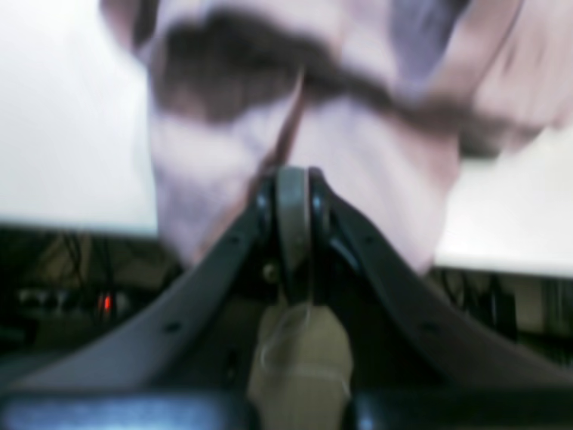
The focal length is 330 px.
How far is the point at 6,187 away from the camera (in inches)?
6.89

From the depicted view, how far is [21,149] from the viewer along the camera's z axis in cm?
17.7

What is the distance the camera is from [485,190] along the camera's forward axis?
0.188 m

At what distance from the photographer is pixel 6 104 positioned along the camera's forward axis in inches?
7.04

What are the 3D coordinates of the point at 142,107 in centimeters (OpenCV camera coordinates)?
(-7.9, -5.9, 18.5)

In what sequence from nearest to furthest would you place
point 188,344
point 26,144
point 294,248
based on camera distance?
point 188,344 → point 294,248 → point 26,144

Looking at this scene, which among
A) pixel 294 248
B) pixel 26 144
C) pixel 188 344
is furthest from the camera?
pixel 26 144

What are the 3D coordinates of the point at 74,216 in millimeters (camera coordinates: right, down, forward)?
(-110, 1, 176)

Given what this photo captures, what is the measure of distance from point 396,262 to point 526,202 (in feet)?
0.548

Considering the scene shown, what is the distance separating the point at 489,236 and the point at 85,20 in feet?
0.852

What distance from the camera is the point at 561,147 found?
196mm

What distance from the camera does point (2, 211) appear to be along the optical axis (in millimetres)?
174

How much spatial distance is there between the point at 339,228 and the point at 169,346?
5.2cm

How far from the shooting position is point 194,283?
69 mm

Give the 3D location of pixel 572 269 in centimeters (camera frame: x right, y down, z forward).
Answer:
(17.3, 3.3, 18.7)

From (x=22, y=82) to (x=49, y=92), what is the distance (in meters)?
0.014

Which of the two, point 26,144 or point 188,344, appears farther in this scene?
point 26,144

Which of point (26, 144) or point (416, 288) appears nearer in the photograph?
point (416, 288)

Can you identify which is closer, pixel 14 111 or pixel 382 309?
pixel 382 309

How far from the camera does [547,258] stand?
0.186 meters

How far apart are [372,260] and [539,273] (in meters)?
0.175

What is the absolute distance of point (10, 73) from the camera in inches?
7.11
